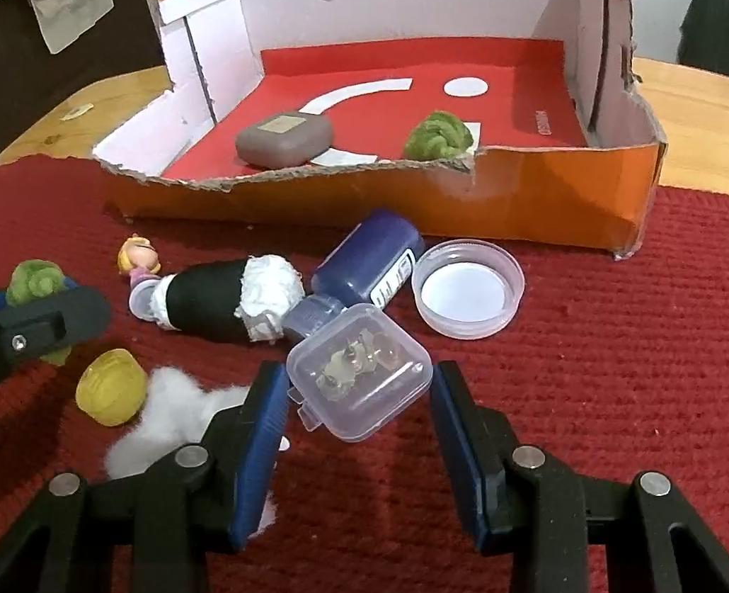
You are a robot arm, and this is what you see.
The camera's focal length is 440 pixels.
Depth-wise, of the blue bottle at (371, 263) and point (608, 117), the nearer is the blue bottle at (371, 263).
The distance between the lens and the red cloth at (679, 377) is 124 mm.
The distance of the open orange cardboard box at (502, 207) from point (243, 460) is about 125 mm.
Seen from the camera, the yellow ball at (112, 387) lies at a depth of 130 mm.
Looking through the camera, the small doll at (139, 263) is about 184 mm away.
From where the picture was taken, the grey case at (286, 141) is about 218 mm away.
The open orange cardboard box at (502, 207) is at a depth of 155 mm.
